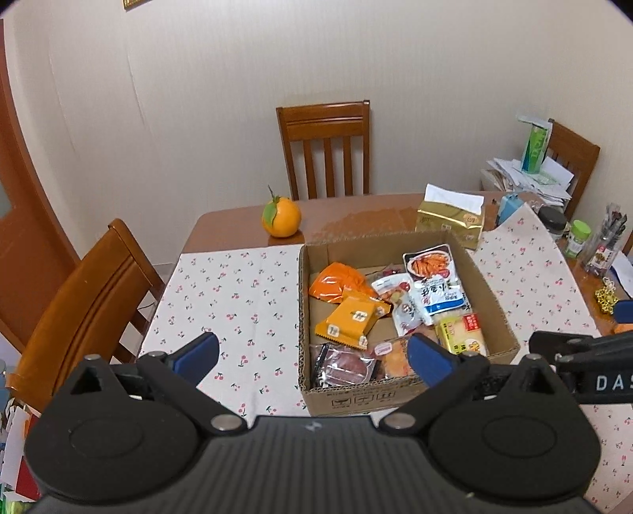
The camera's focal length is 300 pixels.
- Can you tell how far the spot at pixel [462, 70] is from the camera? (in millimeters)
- 985 mm
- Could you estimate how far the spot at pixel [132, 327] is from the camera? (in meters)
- 0.526 m
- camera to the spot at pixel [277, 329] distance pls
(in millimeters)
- 431 mm
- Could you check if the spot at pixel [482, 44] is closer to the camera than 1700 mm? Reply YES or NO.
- YES
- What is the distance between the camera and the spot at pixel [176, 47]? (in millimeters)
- 907 mm
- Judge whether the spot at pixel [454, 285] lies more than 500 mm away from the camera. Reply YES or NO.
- NO
